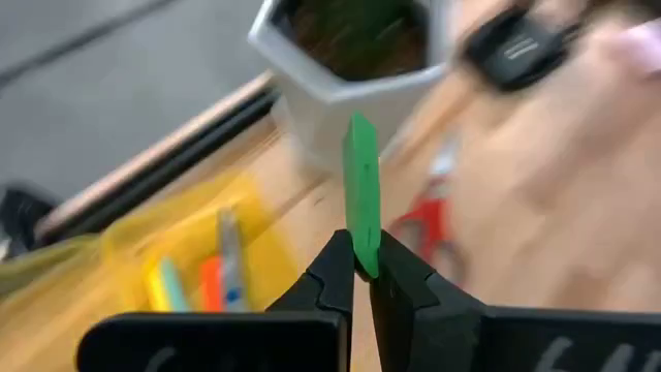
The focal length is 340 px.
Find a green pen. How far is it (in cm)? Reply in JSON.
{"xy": [362, 196], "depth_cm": 9.4}
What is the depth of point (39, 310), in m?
0.261
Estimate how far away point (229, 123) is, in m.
0.338
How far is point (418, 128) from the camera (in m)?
0.372
